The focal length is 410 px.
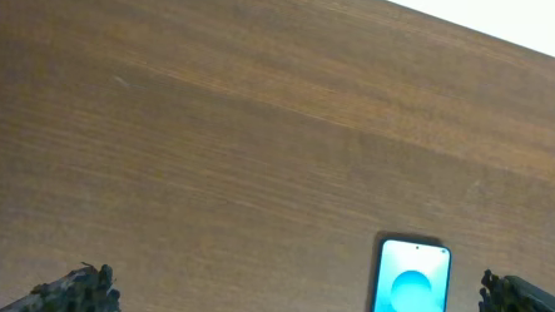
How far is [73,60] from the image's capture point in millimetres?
396

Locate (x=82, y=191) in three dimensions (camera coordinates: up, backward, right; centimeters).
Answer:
(-3.2, -38.4, -17.7)

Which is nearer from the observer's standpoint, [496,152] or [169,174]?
[169,174]

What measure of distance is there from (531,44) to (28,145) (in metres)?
0.538

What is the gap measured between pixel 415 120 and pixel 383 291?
7.10 inches

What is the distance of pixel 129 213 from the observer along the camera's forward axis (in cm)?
38.6

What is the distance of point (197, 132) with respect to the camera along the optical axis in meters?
0.402

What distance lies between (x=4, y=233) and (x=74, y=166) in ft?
0.263

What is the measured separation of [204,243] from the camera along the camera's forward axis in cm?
39.1

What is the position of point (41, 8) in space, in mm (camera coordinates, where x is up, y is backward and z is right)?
(140, -398, -222)

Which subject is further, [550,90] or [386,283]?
[550,90]

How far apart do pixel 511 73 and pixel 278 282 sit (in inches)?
13.83

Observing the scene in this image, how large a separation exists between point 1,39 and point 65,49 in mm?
55

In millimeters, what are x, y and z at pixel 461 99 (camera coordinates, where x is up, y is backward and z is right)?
(63, -438, 206)

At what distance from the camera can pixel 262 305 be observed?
0.390 meters

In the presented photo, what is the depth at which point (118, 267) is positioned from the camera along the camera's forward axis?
1.246 ft

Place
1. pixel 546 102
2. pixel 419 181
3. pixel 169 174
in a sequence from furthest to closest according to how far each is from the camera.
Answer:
pixel 546 102 > pixel 419 181 > pixel 169 174

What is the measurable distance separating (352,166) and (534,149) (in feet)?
0.717

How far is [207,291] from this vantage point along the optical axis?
1.267 ft

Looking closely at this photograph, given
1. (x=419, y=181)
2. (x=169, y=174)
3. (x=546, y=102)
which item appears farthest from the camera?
(x=546, y=102)

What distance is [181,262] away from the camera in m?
0.386

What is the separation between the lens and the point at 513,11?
1.320 feet
